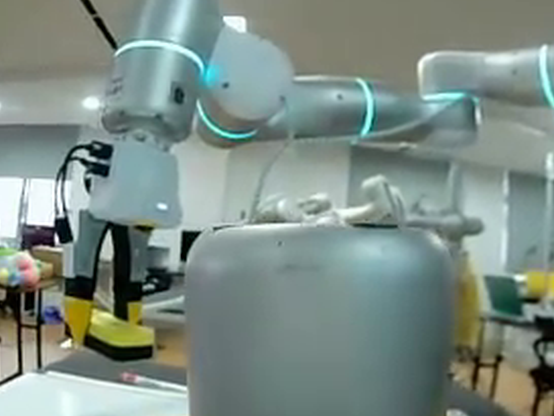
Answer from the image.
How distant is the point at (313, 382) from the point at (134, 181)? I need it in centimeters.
Looks like 34.2 cm.
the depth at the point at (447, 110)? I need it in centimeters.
Around 64.4 cm.
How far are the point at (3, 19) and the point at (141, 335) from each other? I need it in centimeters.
Best guess: 351.7 cm.
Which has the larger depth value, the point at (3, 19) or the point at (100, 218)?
The point at (3, 19) is deeper.
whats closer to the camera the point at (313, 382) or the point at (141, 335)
The point at (313, 382) is closer to the camera.
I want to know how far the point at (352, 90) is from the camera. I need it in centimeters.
Its depth is about 59.5 cm.
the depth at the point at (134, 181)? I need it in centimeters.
I'd say 37.6 cm.
